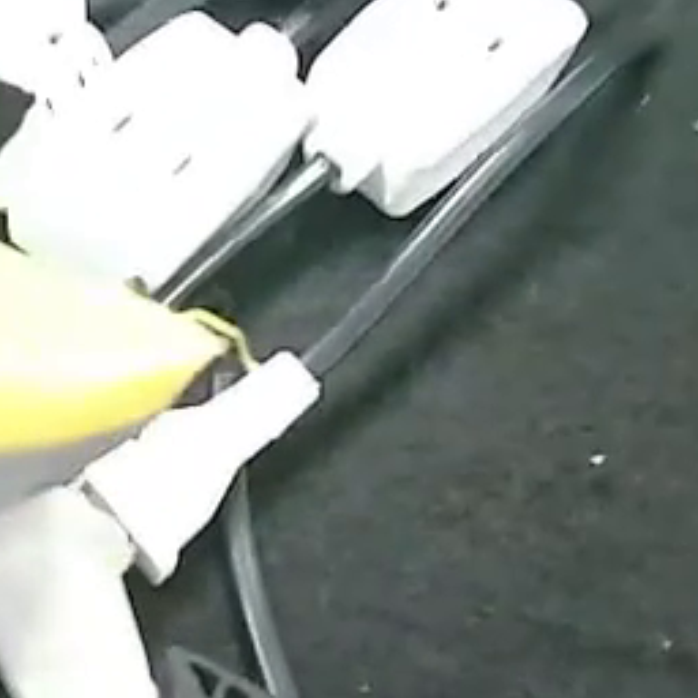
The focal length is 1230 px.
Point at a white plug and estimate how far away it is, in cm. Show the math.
Position in the image: (437, 69)
Opposite edges: (369, 8), (498, 137)
Size in pixels = sqrt((498 - 369)^2 + (137 - 8)^2) = 182 px
True size: about 3.1 cm
Distance = focal length * true size / size in pixels = 1230 * 3.1 / 182 = 21.0 cm
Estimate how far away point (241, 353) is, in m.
0.203
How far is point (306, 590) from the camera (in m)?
0.192
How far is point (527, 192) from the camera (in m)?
0.230
